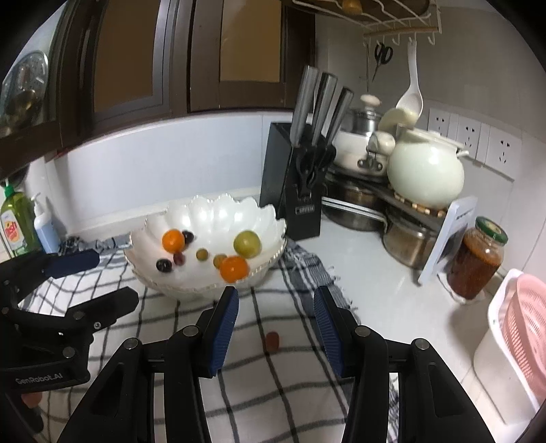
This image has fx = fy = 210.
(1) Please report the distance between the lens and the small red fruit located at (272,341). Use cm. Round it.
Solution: Approx. 23 cm
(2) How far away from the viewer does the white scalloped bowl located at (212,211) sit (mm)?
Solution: Approx. 450 mm
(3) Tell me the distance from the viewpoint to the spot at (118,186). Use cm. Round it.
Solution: Approx. 39 cm
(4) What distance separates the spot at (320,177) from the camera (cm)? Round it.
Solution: Approx. 38 cm
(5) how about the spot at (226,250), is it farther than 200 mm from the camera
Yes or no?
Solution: Yes
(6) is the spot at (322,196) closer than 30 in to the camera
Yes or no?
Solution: Yes
